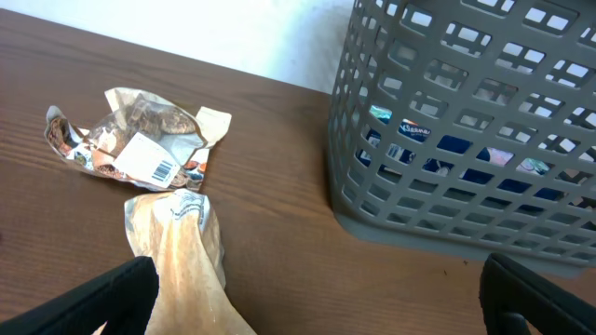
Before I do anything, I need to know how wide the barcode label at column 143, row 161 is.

0.048 meters

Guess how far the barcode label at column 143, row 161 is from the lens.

0.272 meters

